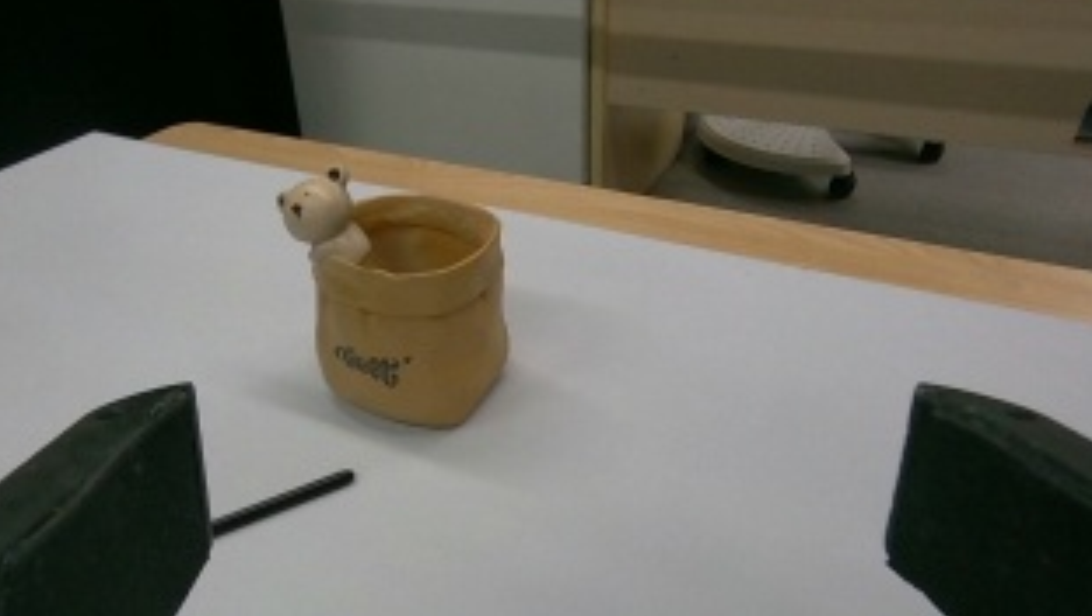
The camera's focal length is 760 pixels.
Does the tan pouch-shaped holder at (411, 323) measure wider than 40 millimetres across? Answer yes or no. yes
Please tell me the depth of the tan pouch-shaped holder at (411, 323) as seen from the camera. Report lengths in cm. 29.2 centimetres or so.
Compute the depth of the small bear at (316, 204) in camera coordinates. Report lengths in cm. 28.5 centimetres.
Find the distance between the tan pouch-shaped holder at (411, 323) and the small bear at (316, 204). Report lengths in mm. About 57 millimetres.
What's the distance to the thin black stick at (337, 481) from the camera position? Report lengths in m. Approximately 0.300 metres.
